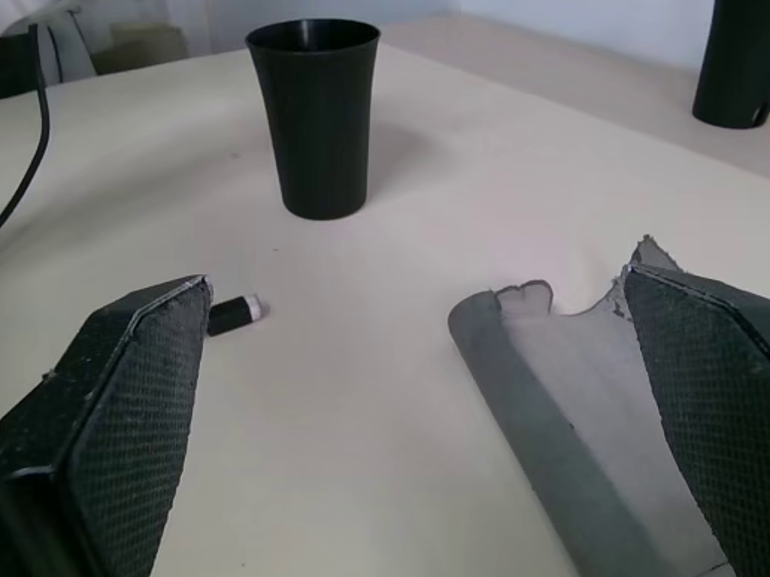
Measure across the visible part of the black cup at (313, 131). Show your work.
True size ~ 12.7 cm
Edge pixels: (313, 20), (313, 218)
Size in pixels = 218 - 20 = 198 px
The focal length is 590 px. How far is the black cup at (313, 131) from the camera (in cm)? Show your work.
Depth = focal length * true size / size in pixels = 590 * 12.7 / 198 = 37.8 cm
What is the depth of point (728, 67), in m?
0.48
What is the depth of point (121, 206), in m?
0.41
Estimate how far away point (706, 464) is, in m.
0.08
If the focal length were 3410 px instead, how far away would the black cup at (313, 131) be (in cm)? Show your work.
Depth = focal length * true size / size in pixels = 3410 * 12.7 / 198 = 218.7 cm
